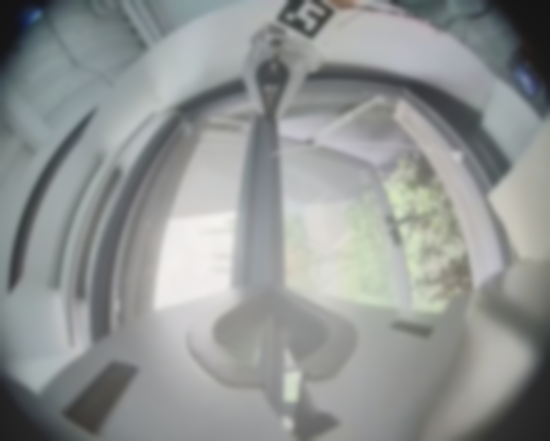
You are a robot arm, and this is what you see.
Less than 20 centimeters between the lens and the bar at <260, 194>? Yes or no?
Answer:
yes
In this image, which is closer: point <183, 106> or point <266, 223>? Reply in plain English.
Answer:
The nearer one is point <266, 223>.
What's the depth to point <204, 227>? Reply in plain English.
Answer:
The camera is 31.8 centimeters from point <204, 227>.
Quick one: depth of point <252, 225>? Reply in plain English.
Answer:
Depth: 12.8 centimeters.
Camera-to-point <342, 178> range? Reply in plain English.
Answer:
Approximately 51.3 centimeters.
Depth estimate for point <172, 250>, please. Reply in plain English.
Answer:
It's roughly 27.6 centimeters from the lens.
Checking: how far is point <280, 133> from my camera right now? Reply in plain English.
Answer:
About 45.6 centimeters from the camera.
